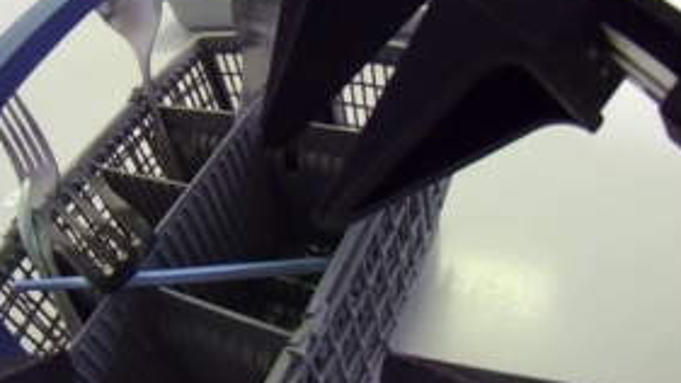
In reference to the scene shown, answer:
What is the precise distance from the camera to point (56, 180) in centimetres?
21.8

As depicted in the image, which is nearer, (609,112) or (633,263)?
(633,263)

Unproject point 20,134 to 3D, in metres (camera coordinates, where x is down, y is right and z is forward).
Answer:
(-0.028, -0.142, 0.215)

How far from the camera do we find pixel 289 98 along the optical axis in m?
0.177

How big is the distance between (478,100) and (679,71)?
58 millimetres

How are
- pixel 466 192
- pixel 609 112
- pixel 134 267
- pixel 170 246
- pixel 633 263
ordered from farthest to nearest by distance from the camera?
1. pixel 609 112
2. pixel 466 192
3. pixel 633 263
4. pixel 170 246
5. pixel 134 267

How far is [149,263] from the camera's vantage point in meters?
0.206

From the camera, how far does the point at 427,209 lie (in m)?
0.284

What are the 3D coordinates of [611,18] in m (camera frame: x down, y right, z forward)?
(-0.038, 0.061, 0.107)

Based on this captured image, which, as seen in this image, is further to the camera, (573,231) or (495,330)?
(573,231)

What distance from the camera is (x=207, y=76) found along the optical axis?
0.313 m

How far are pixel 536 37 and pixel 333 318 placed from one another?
0.403ft

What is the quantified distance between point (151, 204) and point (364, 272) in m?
0.111

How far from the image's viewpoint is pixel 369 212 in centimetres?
15.2

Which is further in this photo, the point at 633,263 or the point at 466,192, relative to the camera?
the point at 466,192

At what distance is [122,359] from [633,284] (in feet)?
0.911

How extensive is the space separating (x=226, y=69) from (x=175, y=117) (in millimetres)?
50

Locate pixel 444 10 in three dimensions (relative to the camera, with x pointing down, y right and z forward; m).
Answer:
(-0.041, 0.025, 0.120)

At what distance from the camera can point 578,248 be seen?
0.313 meters

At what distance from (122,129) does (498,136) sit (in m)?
0.200

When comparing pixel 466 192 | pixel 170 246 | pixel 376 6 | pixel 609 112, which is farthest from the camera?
pixel 609 112

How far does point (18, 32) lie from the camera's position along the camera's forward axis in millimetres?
131

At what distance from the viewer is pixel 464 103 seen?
144 millimetres
